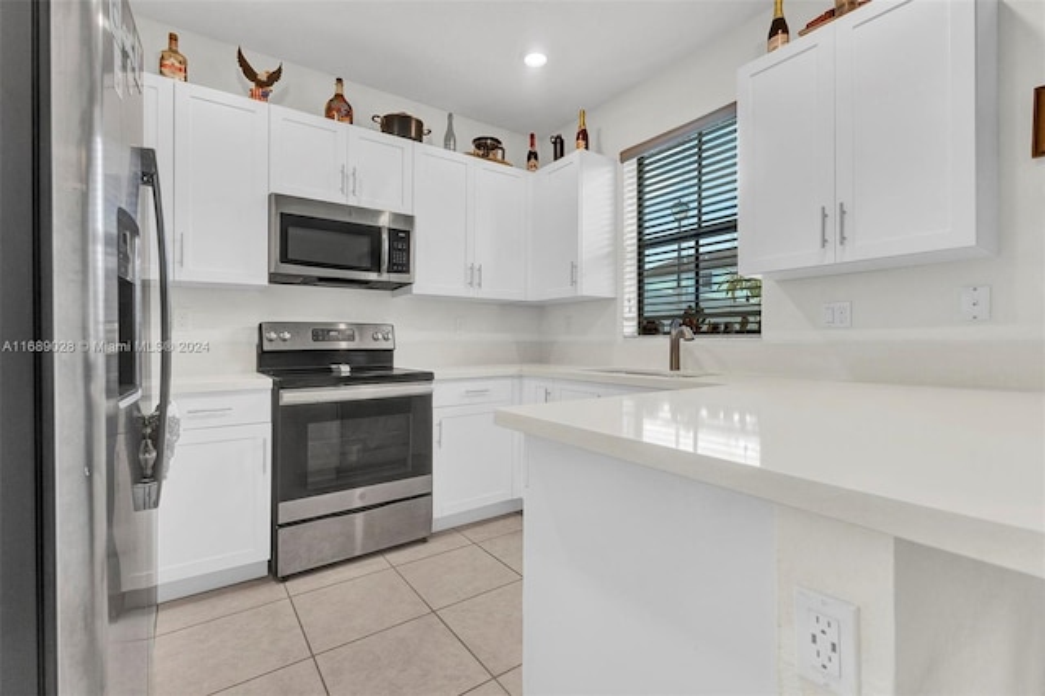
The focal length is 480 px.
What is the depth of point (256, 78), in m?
2.629
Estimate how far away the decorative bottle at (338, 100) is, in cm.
287.5
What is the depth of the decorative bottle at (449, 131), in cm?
338.7
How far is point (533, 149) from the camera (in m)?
3.668
